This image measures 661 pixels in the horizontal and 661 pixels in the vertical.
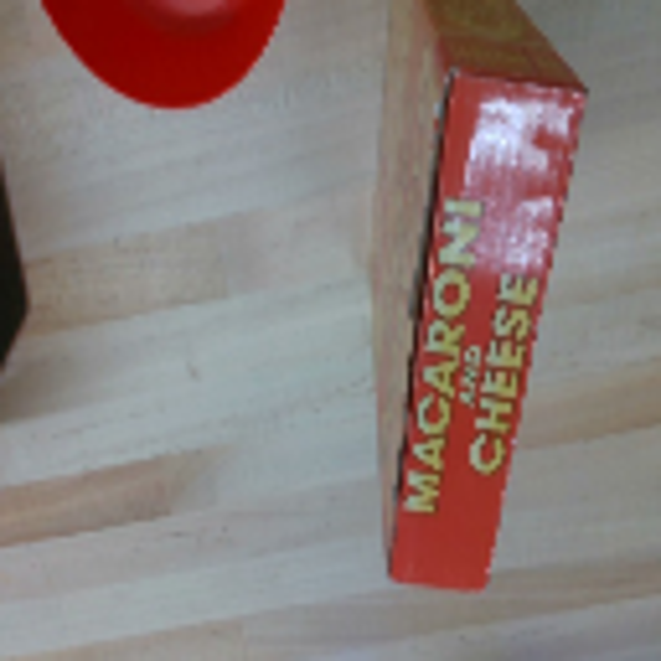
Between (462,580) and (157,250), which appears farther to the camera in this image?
(157,250)

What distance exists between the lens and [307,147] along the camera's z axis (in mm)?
351

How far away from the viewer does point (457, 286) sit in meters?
0.197

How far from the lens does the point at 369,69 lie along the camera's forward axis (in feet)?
1.111

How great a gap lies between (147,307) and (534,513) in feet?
0.893

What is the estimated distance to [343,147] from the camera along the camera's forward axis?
13.83 inches

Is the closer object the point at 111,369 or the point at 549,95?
the point at 549,95

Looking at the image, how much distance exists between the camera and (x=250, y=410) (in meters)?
0.408

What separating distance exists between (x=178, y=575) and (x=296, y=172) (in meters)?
0.237

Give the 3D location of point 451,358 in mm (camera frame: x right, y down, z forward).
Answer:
(39, 7, 205)

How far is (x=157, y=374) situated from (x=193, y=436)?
4.0cm

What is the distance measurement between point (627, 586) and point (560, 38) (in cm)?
29.1

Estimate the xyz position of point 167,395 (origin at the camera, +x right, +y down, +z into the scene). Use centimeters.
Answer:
(-10.3, 3.1, 40.4)

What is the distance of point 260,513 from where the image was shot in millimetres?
436

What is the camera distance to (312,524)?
0.438 metres

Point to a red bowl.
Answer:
[167, 49]

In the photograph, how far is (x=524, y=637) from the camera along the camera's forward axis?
472 millimetres
